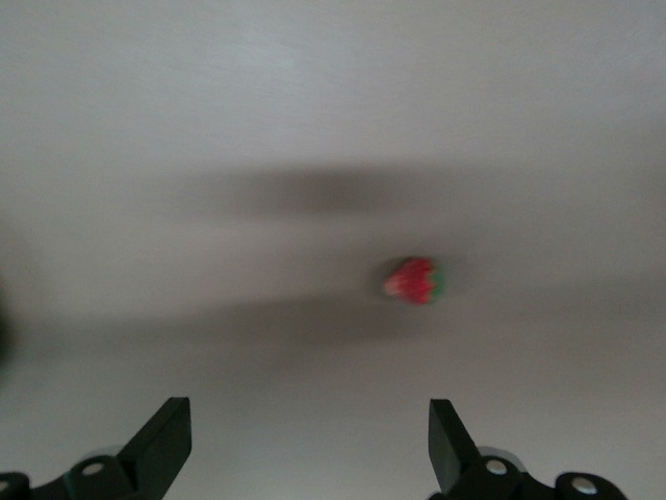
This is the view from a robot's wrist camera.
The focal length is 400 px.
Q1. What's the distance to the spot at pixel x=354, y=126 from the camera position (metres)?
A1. 0.245 metres

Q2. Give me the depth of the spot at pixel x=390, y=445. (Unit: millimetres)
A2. 321 millimetres

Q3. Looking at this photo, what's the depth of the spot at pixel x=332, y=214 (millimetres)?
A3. 260 millimetres

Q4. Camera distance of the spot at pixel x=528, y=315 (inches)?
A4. 11.6 inches

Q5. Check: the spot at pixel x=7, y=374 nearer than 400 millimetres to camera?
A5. yes

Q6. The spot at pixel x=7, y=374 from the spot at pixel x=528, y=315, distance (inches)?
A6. 14.6 inches

